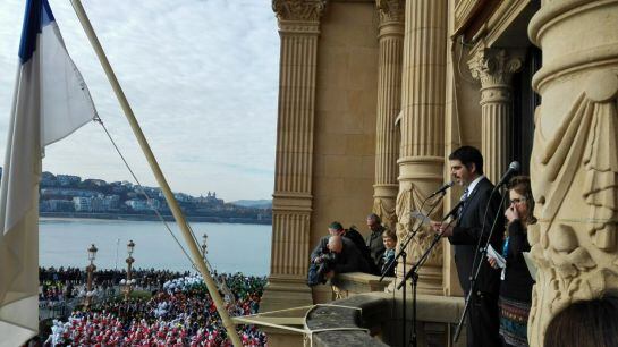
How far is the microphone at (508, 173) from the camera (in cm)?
381.0
